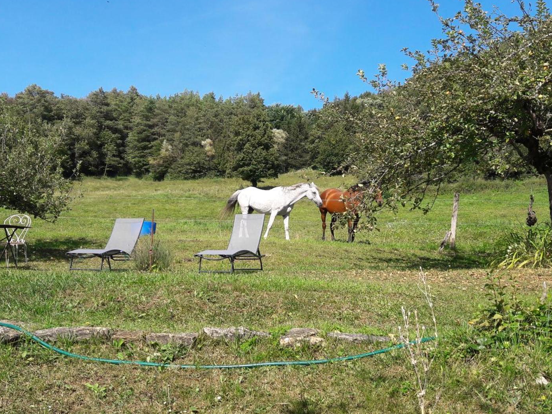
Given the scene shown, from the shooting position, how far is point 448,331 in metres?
5.20

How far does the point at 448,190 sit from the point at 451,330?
30929mm

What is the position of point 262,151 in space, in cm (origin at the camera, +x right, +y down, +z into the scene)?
(-123, -499, 4869)

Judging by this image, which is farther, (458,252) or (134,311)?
(458,252)

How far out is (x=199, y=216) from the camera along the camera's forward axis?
89.1 feet

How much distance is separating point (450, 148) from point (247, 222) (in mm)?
4419

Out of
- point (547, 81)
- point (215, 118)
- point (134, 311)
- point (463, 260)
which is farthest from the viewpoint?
point (215, 118)

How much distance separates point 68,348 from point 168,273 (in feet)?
10.7

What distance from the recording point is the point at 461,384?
14.4 ft

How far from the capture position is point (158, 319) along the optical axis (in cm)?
624

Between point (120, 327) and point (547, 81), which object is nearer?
point (120, 327)

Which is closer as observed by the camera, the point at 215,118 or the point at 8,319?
the point at 8,319

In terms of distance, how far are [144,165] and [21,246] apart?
54.7 metres

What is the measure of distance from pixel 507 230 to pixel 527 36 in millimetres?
8143

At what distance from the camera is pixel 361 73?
12.3 meters

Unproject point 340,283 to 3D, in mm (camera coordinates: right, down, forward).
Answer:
(1003, 1176, 8452)

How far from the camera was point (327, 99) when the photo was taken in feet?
44.8

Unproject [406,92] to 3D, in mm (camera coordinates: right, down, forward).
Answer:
(3121, -2724, 12966)

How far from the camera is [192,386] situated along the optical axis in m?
4.52

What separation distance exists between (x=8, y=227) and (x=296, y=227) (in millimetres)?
11787

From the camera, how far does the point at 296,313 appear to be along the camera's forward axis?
6.58 meters

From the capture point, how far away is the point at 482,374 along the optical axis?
447 cm

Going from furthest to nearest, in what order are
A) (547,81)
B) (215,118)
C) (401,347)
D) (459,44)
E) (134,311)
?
(215,118) → (459,44) → (547,81) → (134,311) → (401,347)
